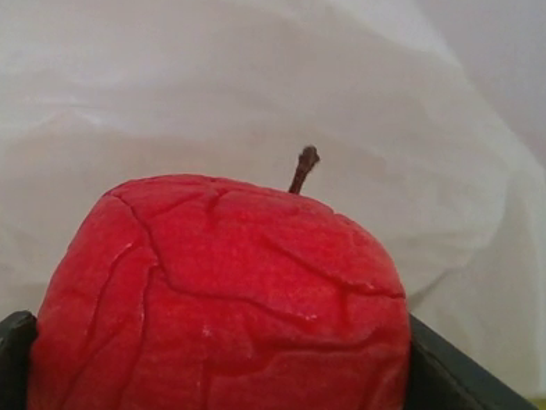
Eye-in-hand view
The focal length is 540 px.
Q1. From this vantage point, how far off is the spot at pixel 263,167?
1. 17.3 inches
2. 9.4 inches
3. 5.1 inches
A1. 2

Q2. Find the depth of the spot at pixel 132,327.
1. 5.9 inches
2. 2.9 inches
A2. 2

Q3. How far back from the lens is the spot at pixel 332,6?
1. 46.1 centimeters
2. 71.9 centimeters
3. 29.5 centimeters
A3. 3

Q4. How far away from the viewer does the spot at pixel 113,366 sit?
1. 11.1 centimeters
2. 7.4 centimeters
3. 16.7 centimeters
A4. 2

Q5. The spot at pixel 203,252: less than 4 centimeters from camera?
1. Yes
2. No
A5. 2

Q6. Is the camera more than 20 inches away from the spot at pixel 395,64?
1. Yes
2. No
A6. 2

